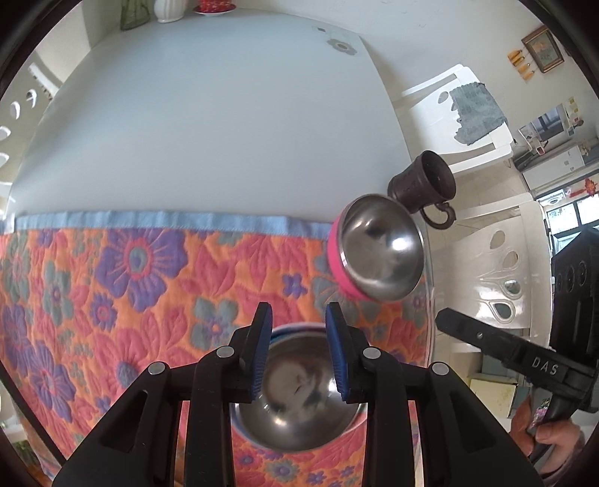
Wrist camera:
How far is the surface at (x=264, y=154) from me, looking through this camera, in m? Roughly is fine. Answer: 0.28
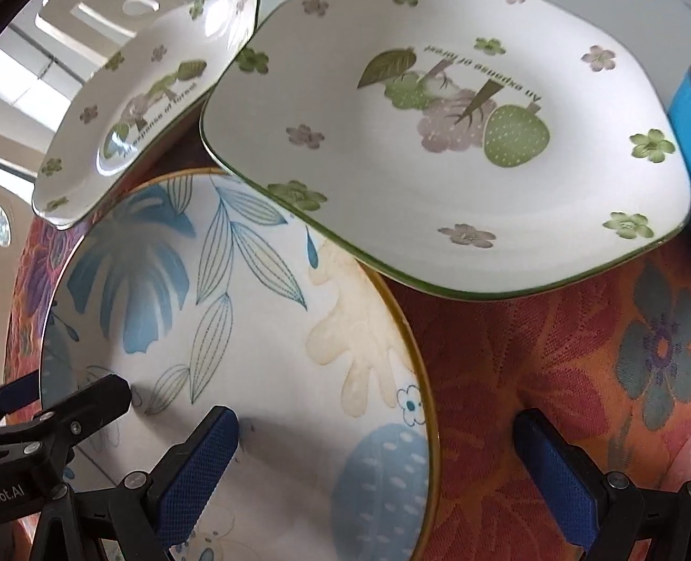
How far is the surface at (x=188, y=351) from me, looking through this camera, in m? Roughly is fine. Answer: 0.11
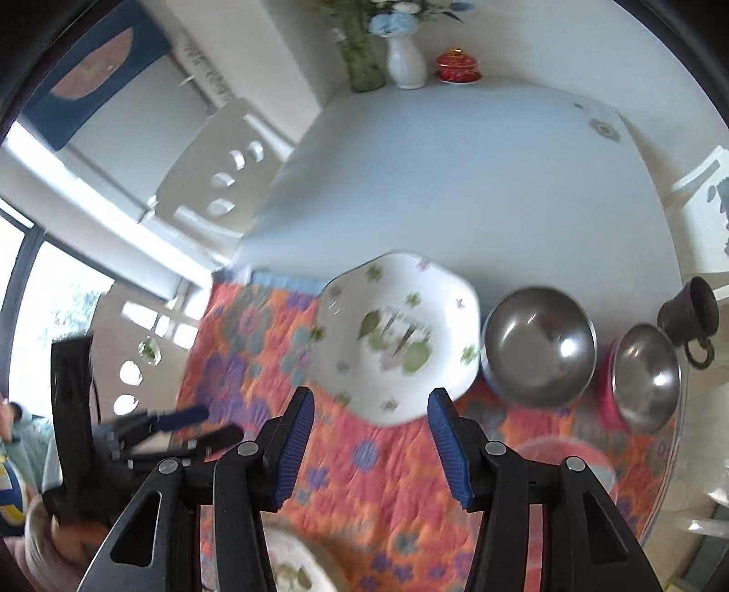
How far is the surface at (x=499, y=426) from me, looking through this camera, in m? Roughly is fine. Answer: 0.26
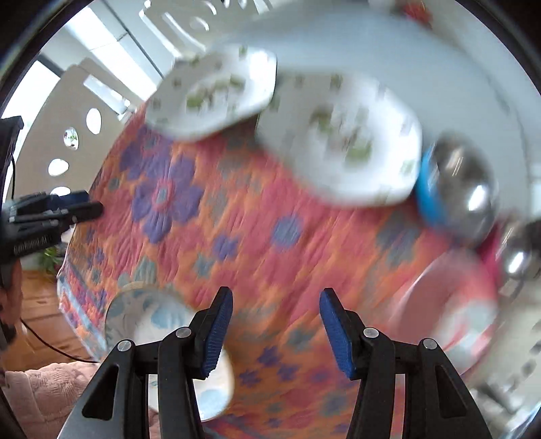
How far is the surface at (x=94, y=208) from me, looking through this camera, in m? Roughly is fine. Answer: 0.24
